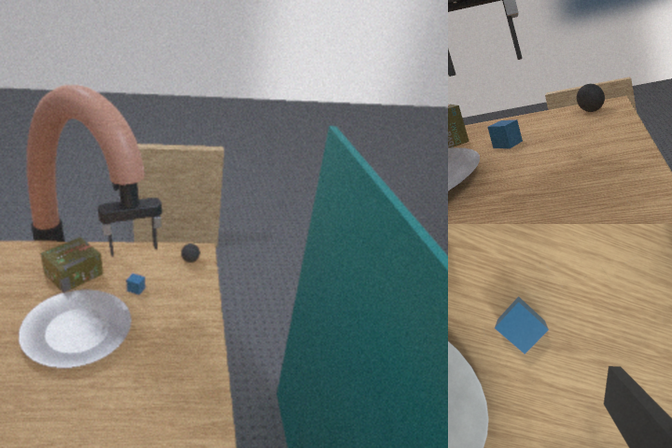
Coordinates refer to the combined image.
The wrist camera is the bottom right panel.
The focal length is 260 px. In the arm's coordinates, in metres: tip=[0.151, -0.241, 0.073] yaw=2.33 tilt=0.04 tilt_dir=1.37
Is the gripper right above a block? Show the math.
Block: at (521, 325)
Going straight down, the gripper lands at: (519, 336)
Error right in the picture: about 0.002 m
Error up in the picture: about 0.011 m
Picture right, in the arm's axes = (cos(yaw), sin(yaw)) = (cos(2.33), sin(2.33)) = (-0.688, 0.725)
Picture up, in the arm's axes = (-sin(yaw), cos(yaw)) = (-0.725, -0.688)
Move = error right * picture right + error up * picture up = 0.002 * (-0.688, 0.725) + 0.011 * (-0.725, -0.688) = (-0.009, -0.006) m
New position = tip + move = (0.151, -0.241) + (-0.009, -0.006) = (0.142, -0.247) m
Length of the move = sqrt((-0.009)^2 + (-0.006)^2) = 0.011 m
Lined up (within 0.02 m)? 0.011 < 0.02, so yes
